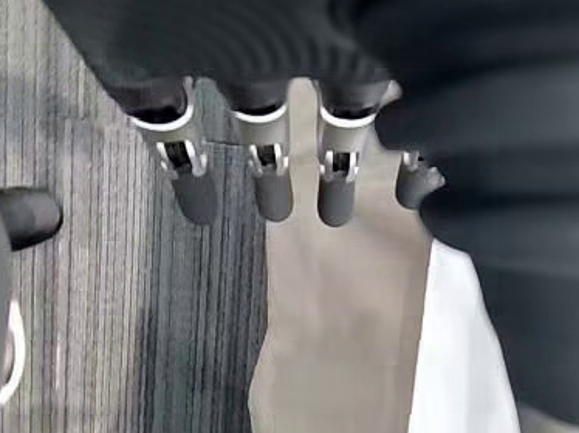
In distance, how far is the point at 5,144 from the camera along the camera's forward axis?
2.045 ft

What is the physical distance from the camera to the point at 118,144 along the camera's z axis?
66.3cm

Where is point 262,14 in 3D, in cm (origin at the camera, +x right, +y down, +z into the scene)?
(-0.4, -2.9, 7.2)

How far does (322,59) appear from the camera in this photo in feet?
0.258

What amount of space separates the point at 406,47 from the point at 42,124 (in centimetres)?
66.8

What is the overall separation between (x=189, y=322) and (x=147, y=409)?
0.453 feet

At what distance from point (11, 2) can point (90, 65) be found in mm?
651

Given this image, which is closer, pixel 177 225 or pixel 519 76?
pixel 519 76

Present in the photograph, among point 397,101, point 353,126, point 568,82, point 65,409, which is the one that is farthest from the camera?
point 65,409

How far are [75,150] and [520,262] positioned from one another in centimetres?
67.5

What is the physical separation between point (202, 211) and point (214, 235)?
0.539m

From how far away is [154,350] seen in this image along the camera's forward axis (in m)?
0.679

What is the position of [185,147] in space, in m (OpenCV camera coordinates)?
(-0.030, -0.019, 0.139)

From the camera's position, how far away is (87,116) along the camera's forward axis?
25.70 inches

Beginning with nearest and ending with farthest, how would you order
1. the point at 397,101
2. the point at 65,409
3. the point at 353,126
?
the point at 397,101 < the point at 353,126 < the point at 65,409

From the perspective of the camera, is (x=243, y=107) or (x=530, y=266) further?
(x=243, y=107)

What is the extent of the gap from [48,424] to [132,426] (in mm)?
108

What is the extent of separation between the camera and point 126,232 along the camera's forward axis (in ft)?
2.194

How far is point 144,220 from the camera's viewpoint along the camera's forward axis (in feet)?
2.214

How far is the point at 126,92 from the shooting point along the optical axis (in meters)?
0.105

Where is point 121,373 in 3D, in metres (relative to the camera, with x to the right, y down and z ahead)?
(-0.239, 0.225, 0.668)

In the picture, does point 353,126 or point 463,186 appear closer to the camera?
point 463,186

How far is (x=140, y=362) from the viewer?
0.675 meters
